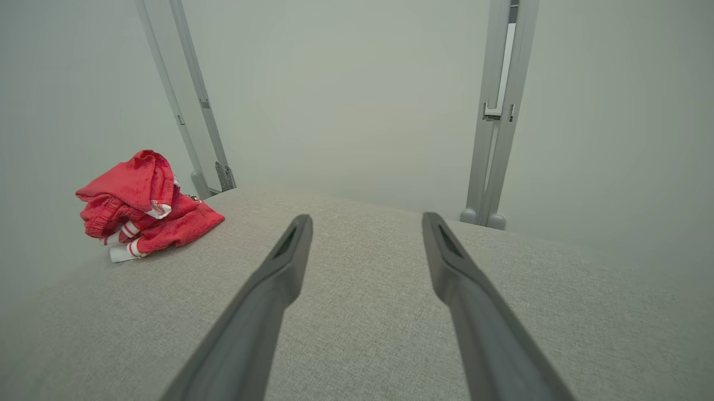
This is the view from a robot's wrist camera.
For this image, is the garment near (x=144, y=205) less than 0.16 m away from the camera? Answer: no
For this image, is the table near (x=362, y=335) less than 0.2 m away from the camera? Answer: no
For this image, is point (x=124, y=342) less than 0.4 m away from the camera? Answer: yes
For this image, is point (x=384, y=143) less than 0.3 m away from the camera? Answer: no
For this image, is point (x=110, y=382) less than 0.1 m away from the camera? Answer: no
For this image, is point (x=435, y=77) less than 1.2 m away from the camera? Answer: yes
